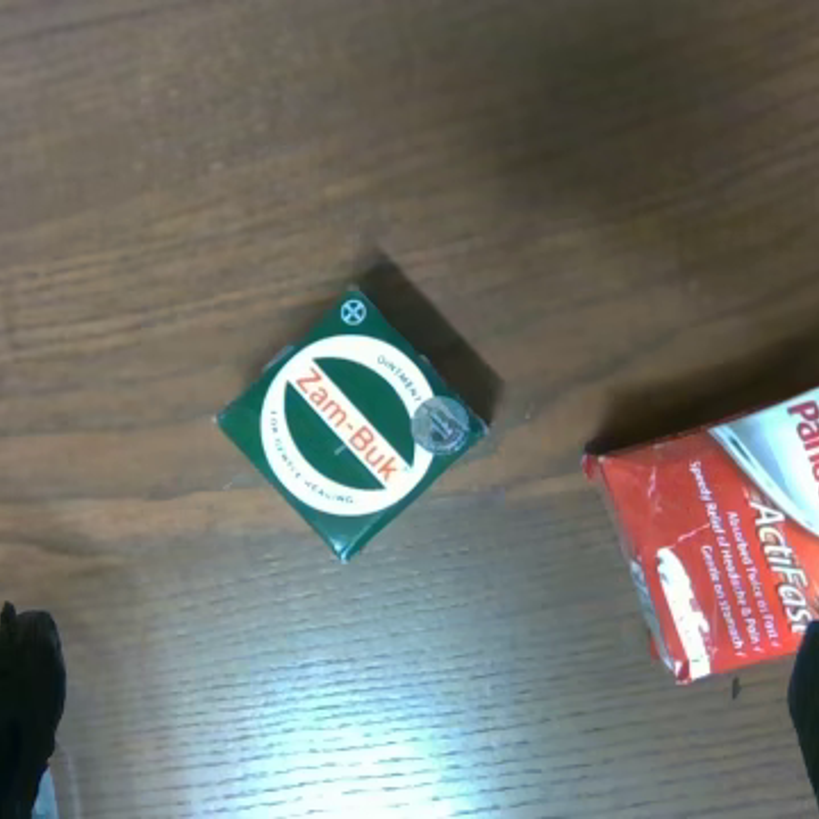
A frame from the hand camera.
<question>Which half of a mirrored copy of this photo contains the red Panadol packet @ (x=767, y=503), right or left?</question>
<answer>Left.</answer>
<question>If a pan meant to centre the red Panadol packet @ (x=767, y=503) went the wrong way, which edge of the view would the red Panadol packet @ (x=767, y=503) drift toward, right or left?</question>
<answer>Right.</answer>
